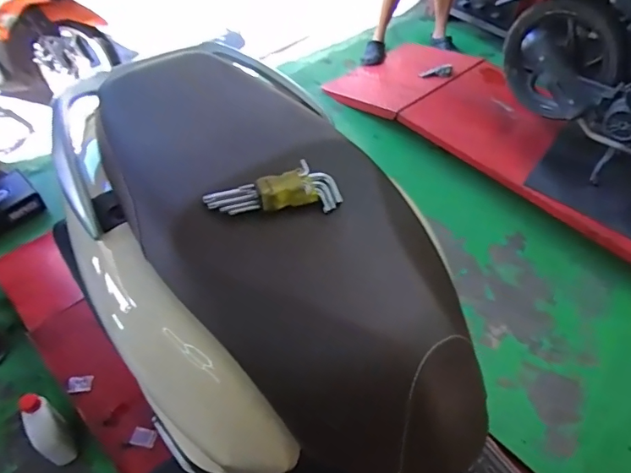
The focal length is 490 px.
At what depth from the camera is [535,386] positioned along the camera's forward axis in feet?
5.05

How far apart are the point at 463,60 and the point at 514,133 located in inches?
18.68

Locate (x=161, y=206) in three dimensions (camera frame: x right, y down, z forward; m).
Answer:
(-0.239, -0.046, 0.752)

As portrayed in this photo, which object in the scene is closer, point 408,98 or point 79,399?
point 79,399

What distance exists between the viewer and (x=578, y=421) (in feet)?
4.87

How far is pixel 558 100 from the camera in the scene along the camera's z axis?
1835 millimetres

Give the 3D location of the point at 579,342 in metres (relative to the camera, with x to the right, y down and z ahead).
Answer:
(0.885, 0.356, 1.629)

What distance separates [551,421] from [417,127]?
1394mm

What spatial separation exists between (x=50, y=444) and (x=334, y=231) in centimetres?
100.7

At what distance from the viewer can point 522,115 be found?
2344mm

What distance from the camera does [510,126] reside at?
236.5 cm

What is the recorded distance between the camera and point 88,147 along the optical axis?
878mm

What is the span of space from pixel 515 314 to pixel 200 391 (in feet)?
4.31

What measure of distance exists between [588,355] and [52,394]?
1.62 metres

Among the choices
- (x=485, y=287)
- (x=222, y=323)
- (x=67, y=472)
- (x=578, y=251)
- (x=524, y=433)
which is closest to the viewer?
(x=222, y=323)

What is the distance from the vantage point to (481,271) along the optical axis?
1827mm

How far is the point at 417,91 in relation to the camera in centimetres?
241.4

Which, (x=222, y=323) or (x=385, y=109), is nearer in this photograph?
(x=222, y=323)

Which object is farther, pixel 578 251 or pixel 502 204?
pixel 502 204

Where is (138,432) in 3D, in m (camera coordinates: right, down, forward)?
(-0.421, 0.468, 1.157)

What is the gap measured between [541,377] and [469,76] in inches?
60.55

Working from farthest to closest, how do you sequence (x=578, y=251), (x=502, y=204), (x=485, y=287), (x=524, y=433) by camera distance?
(x=502, y=204)
(x=578, y=251)
(x=485, y=287)
(x=524, y=433)

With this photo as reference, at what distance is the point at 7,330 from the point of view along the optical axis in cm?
136.3
